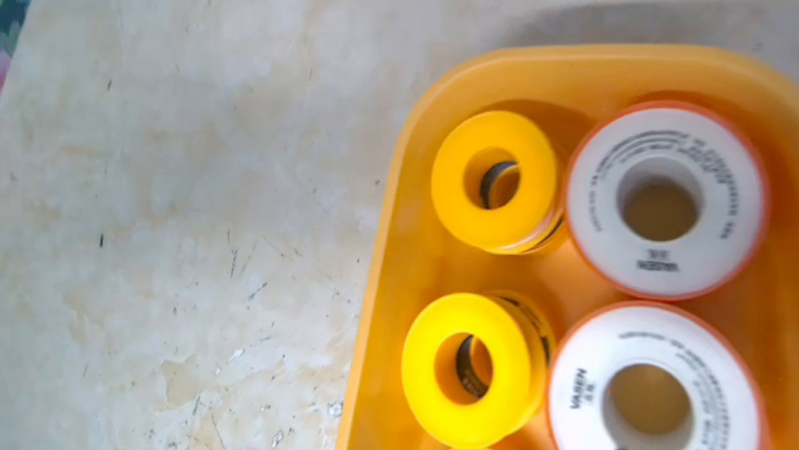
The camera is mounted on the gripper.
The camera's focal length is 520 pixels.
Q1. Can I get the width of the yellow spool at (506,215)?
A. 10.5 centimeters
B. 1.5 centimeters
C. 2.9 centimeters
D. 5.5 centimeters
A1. D

